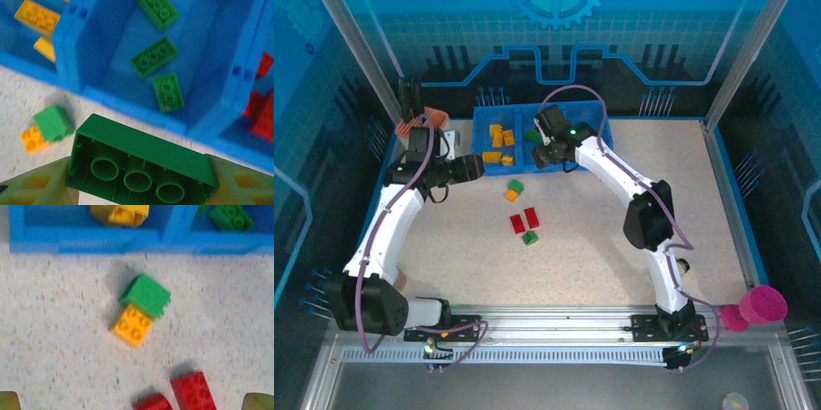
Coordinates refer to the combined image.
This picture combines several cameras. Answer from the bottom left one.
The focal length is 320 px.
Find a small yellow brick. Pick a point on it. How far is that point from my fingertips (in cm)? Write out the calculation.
Where the fingertips would meet: pixel (129, 409), depth ≈ 9.3 cm
Small yellow brick: pixel (132, 325), depth ≈ 32.2 cm
Ahead = object depth - fingertip depth = 32.2 - 9.3 = 22.9 cm
Right of the fingertips ≈ 0.6 cm
Down from the fingertips ≈ -0.1 cm
Total distance = √(ahead² + right² + down²) = √(22.9² + 0.6² + (-0.1)²) = 22.9 cm
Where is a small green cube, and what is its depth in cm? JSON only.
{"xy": [145, 296], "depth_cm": 32.1}
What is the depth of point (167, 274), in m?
0.370
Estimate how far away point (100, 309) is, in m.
0.335
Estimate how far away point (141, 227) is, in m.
0.340
